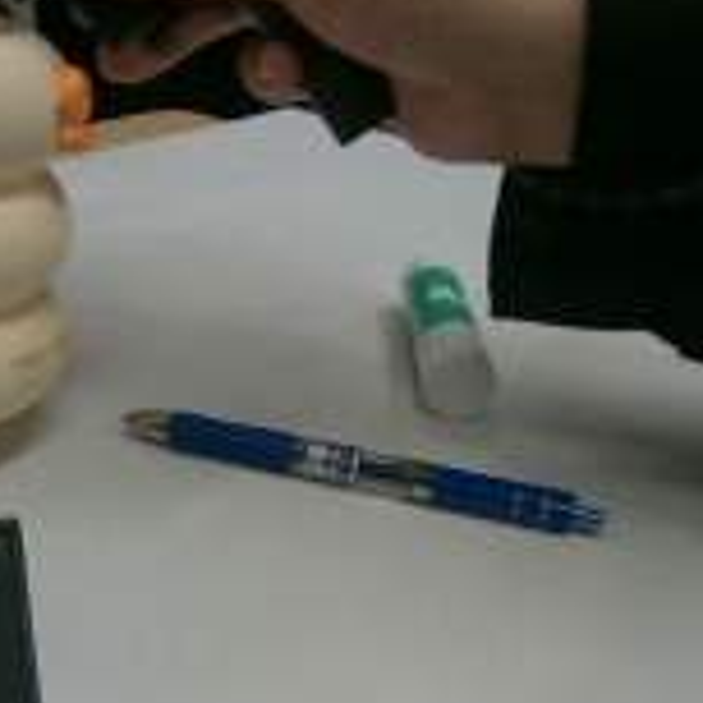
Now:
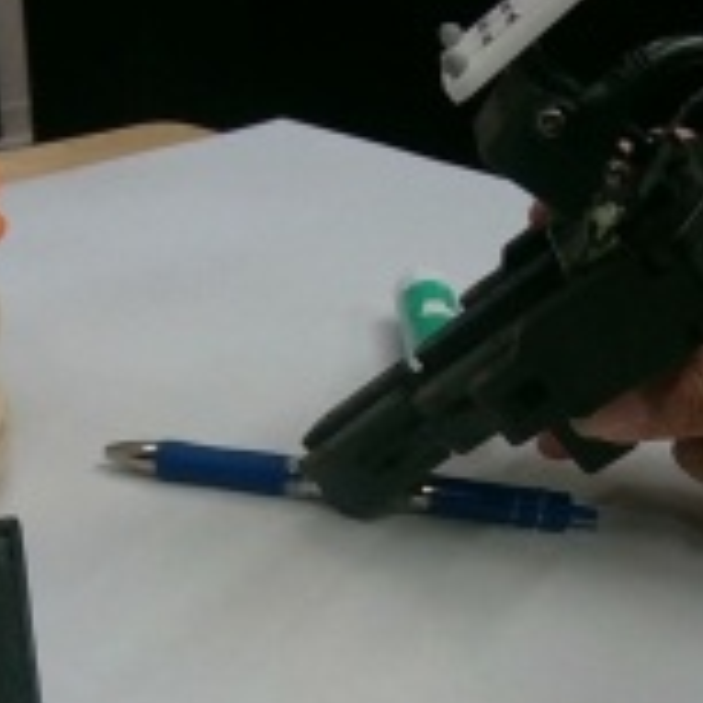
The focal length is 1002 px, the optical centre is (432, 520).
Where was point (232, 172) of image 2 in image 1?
[239, 159]
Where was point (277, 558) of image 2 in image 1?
[284, 538]
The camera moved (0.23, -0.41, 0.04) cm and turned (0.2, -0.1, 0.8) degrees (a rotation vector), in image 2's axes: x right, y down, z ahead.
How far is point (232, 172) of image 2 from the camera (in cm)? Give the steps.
Match in image 1: (239, 159)
Lens distortion: small
Corrected for the turn = (239, 159) rotated by (-0.2, 0.1, -0.8) degrees = (236, 166)
Parallax in y = 166 - 172 = -6 px, too small to triangulate
Depth by eye ~ 56.6 cm
